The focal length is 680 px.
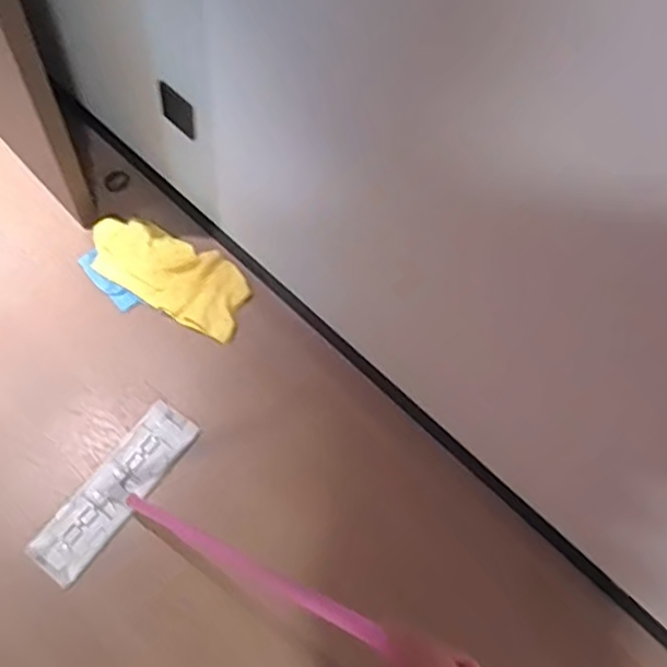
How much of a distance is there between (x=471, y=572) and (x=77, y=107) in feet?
4.57

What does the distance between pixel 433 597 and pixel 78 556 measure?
0.69m

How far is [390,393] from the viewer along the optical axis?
1456 millimetres

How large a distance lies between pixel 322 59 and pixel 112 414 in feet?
2.73

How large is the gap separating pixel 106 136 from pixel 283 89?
790 mm

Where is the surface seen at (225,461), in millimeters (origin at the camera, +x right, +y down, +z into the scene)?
(-229, 274, 1434)

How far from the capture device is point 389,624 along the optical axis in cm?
131.4

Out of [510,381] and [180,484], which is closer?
[510,381]

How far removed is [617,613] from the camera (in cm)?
131.8

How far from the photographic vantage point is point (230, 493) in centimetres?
141.1

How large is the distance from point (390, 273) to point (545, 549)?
63.3 centimetres

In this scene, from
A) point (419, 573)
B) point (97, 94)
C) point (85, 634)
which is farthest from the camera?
point (97, 94)

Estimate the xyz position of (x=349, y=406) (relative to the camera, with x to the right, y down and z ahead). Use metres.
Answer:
(0.034, 0.157, 1.470)

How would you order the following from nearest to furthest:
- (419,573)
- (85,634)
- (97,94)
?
1. (85,634)
2. (419,573)
3. (97,94)

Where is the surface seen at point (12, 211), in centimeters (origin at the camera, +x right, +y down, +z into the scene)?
(-75.9, -28.9, 158.8)

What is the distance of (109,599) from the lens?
1.24 meters

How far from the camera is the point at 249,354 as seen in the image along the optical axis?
1494 mm

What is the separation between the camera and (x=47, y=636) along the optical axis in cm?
120.3

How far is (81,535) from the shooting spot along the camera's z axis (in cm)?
127.2

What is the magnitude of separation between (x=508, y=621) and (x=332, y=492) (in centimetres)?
41.8

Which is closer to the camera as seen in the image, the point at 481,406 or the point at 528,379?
the point at 528,379

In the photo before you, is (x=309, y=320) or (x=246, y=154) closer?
(x=246, y=154)

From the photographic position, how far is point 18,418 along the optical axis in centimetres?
136.9
